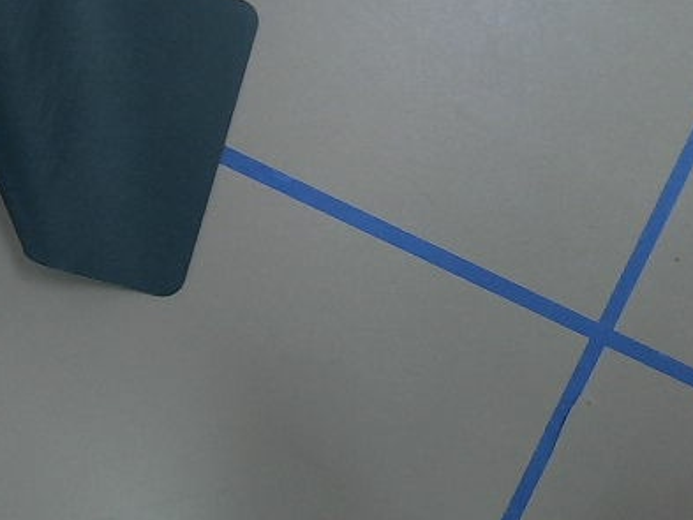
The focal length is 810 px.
Operator: What's the distance from my viewpoint to pixel (48,364) (centimeters)? Tell me briefly.
Robot: The photo places pixel (48,364) at a depth of 42.9 centimetres.
Operator: Where along the depth axis is pixel (11,126), counting from the camera (centimeters)? Use a full sentence.
Robot: In this image, the depth of pixel (11,126) is roughly 40.0 centimetres.
Operator: Does pixel (6,485) fall at a range of less than 89 centimetres from the camera?
Robot: Yes.
